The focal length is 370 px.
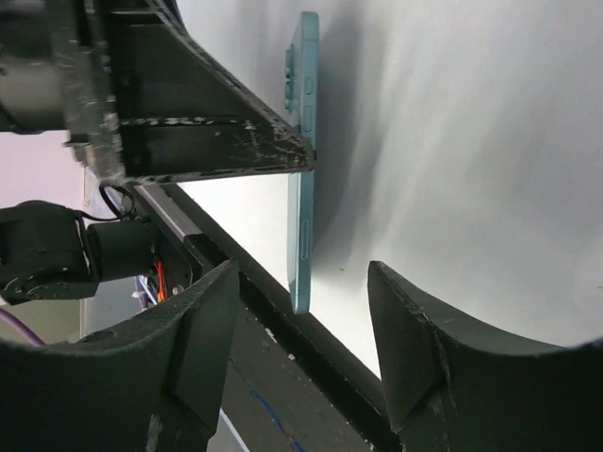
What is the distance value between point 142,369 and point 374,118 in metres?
0.166

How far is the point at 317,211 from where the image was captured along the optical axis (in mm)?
232

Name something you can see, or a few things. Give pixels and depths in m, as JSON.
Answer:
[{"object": "phone", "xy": [301, 187], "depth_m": 0.175}]

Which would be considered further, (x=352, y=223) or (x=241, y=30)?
(x=241, y=30)

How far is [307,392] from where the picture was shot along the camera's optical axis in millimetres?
255

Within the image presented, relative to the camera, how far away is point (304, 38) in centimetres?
15.8

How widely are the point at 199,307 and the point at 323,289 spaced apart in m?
0.143

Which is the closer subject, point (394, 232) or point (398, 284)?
point (398, 284)

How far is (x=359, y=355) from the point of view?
0.220 meters

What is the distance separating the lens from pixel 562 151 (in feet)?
0.442

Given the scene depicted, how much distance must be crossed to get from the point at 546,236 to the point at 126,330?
0.484 ft

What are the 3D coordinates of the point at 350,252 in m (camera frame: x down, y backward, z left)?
(0.014, -0.216, -0.026)

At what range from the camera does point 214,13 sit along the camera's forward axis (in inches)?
11.58

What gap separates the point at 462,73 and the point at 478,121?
0.022 metres

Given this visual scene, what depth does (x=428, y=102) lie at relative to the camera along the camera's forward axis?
17.1 centimetres

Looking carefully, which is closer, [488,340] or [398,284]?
[488,340]

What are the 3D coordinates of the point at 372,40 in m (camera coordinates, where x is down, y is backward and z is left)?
(-0.098, -0.189, -0.035)

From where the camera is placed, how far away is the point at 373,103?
19.3 centimetres
